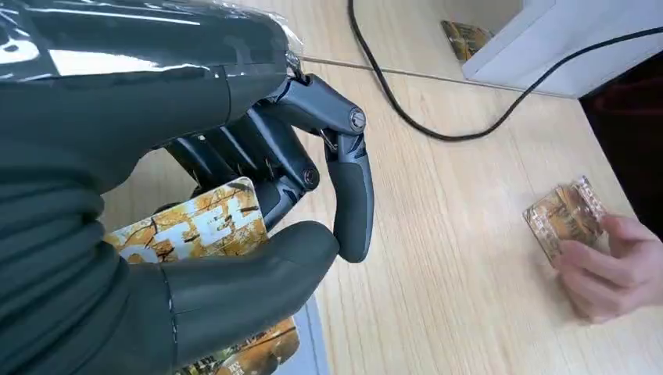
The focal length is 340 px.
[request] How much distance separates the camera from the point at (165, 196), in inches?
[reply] 7 in
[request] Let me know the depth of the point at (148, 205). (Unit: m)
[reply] 0.18 m
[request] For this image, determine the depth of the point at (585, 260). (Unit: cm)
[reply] 27 cm
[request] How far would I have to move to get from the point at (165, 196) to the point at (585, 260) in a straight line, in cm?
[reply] 32 cm
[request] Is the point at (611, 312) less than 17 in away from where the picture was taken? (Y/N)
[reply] Y
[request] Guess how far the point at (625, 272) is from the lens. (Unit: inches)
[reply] 10 in
